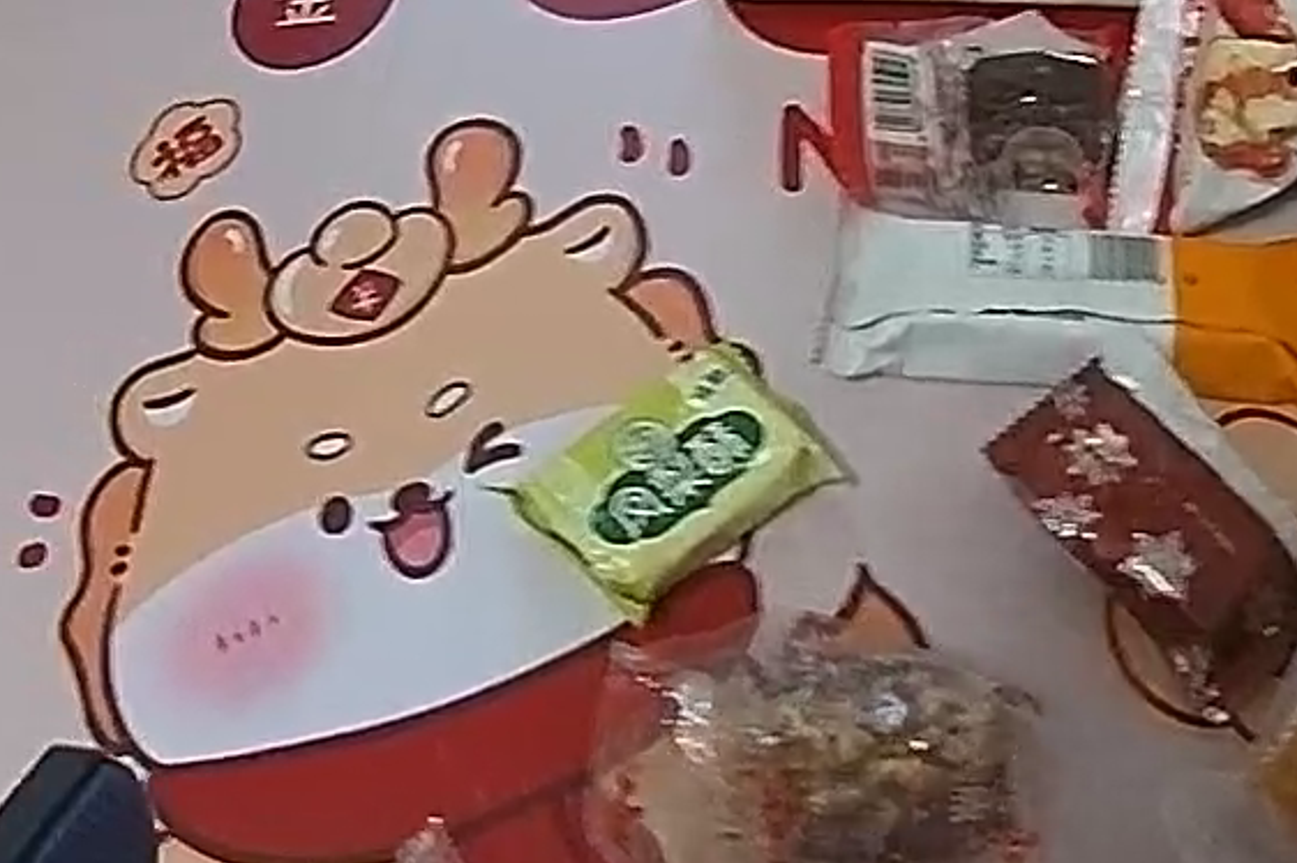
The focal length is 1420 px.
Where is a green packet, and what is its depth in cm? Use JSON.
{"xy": [709, 448], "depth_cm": 31.6}
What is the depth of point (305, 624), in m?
0.32
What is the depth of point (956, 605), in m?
0.31
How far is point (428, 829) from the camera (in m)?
0.27
